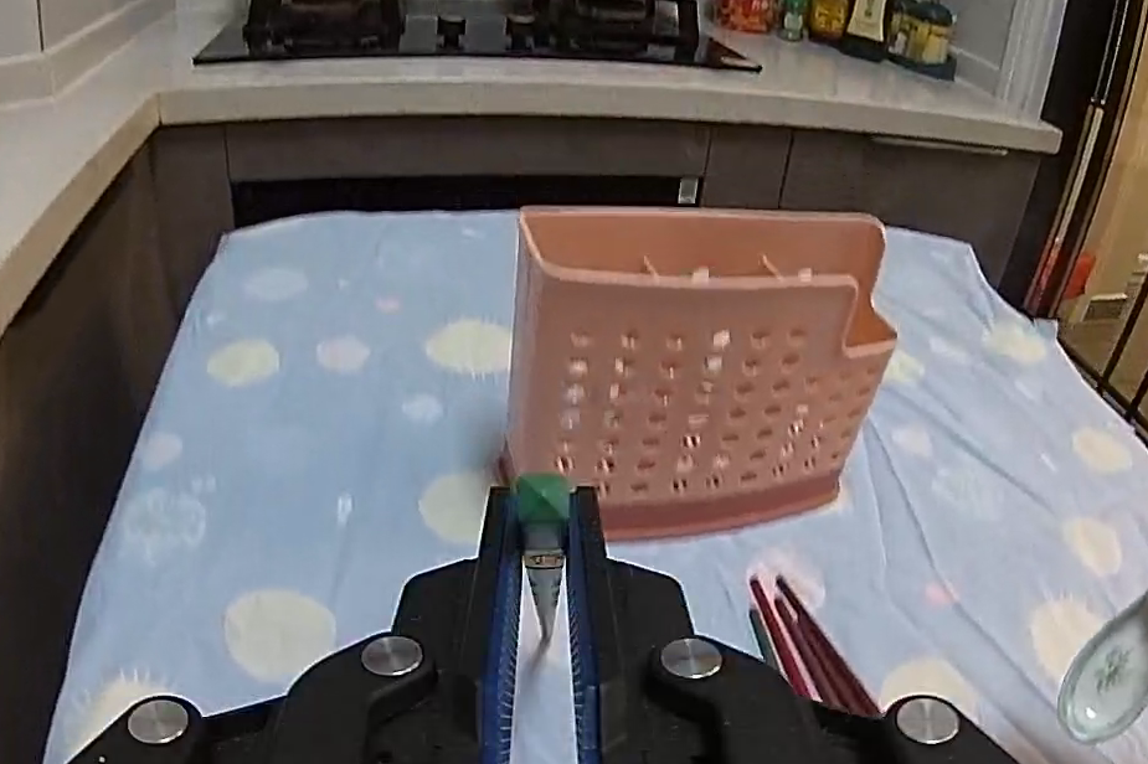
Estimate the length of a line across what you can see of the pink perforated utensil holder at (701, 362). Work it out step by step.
Actual span ~ 15.9 cm
Opposite edges: (697, 532), (708, 211)
Span in pixels = sqrt((708 - 697)**2 + (532 - 211)**2) = 321 px
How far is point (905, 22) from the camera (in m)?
1.22
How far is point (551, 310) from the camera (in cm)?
29.5
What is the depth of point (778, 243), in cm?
36.7
